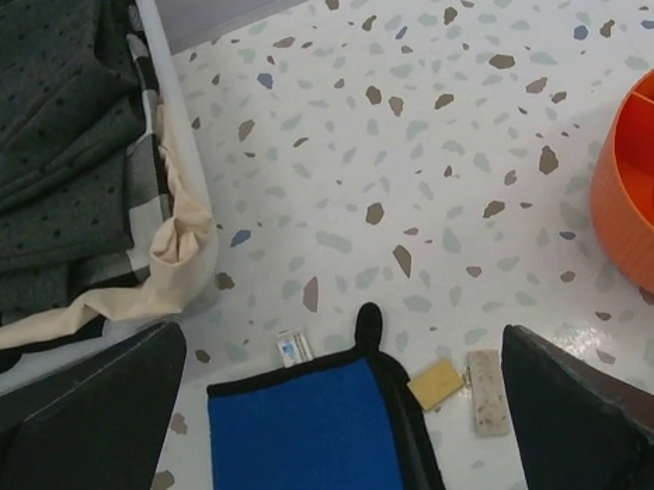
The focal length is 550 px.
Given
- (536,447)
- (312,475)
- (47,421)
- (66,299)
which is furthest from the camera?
(312,475)

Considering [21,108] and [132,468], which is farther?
[21,108]

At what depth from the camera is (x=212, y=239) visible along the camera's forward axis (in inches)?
12.89

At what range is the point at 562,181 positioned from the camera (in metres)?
0.401

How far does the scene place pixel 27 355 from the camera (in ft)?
1.054

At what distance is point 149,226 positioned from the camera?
0.339 metres

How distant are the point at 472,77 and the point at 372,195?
0.135 metres

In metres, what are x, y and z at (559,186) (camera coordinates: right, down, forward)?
(0.176, -0.045, 0.401)

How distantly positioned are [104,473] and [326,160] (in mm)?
370

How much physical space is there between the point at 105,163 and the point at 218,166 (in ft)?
0.451

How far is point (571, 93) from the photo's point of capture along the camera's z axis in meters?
0.427

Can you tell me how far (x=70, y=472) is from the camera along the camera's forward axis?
95mm

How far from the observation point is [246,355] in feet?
1.343

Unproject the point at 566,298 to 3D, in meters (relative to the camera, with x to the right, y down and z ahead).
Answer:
(0.167, 0.037, 0.370)

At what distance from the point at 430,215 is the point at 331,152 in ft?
0.332

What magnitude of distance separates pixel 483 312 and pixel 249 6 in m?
0.383

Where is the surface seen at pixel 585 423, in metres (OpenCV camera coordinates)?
(0.044, 0.030, 0.090)

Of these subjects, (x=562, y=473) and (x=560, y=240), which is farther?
(x=560, y=240)

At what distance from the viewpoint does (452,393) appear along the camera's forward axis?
1.191ft

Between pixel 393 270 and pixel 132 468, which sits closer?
pixel 132 468

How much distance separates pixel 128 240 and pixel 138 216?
0.022m

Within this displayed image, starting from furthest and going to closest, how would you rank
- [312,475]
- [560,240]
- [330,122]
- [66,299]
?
[330,122]
[560,240]
[312,475]
[66,299]

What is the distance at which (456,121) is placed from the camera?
0.442 metres
